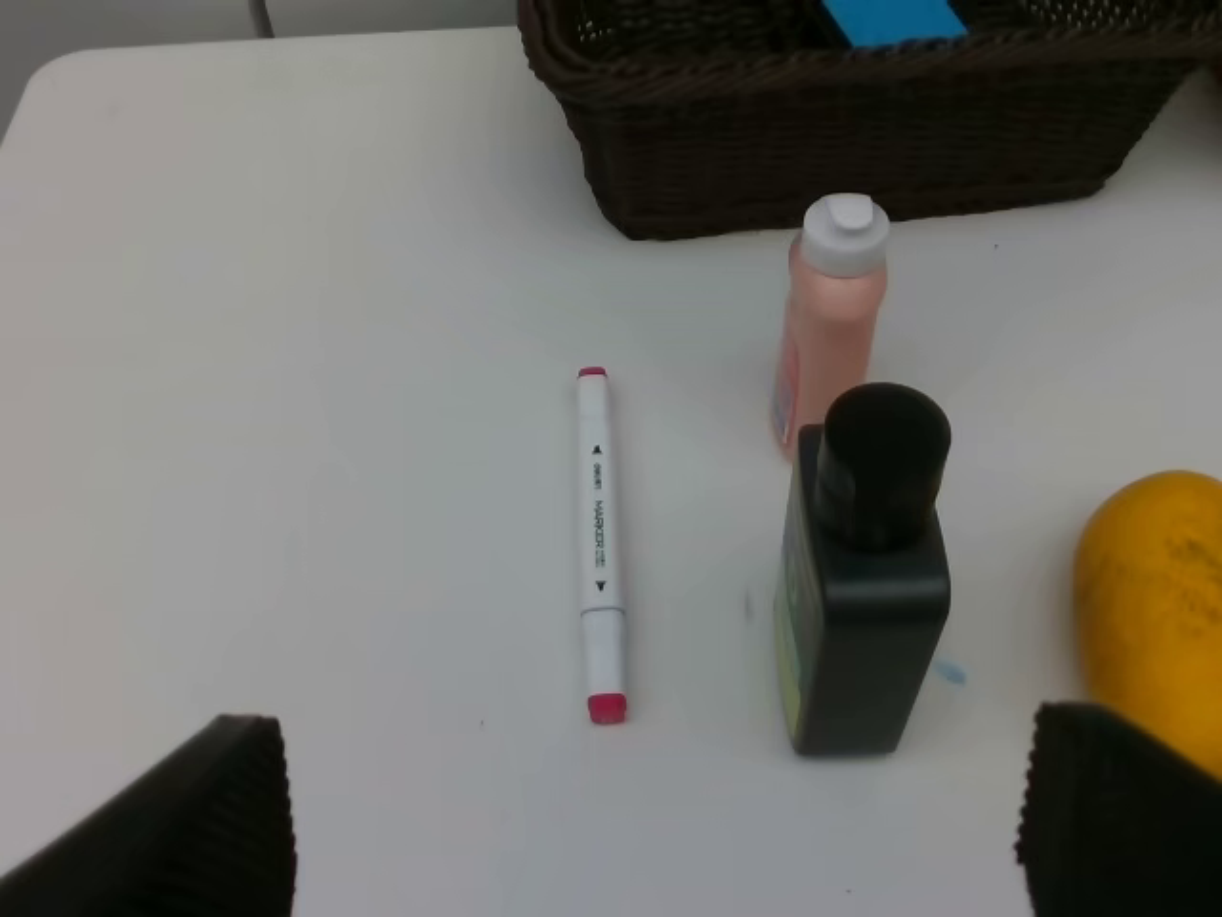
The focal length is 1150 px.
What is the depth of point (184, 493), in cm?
45.1
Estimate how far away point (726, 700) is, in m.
0.394
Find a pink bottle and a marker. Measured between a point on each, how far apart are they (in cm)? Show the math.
Pink bottle: pixel (833, 318), depth ≈ 38.8 cm
Marker: pixel (598, 543), depth ≈ 41.6 cm
Difference in the image plane ≈ 11.1 cm
Depth difference = 41.6 − 38.8 = 2.8 cm
Total distance = √(difference in the image plane² + depth difference²) = √(11.1² + 2.8²) = 11.4 cm
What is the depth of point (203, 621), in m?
0.417
